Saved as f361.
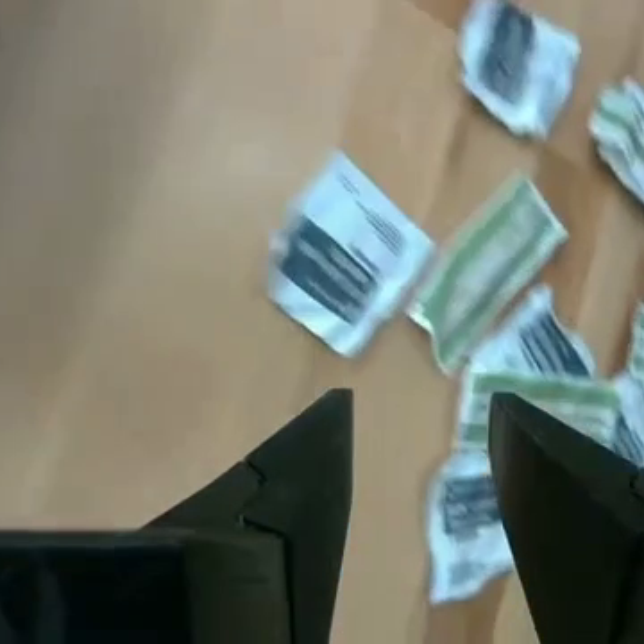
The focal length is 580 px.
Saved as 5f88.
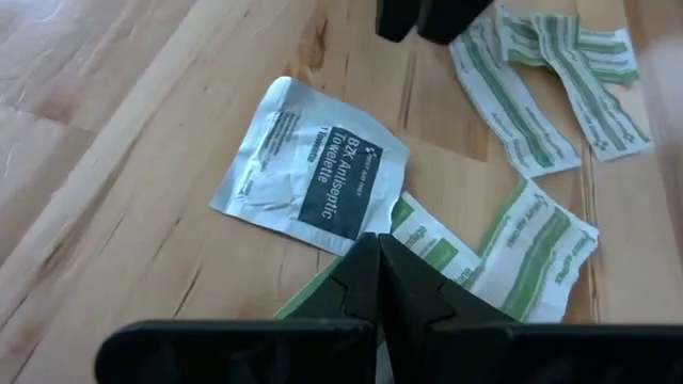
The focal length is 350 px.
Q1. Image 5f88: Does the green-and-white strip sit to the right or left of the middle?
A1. right

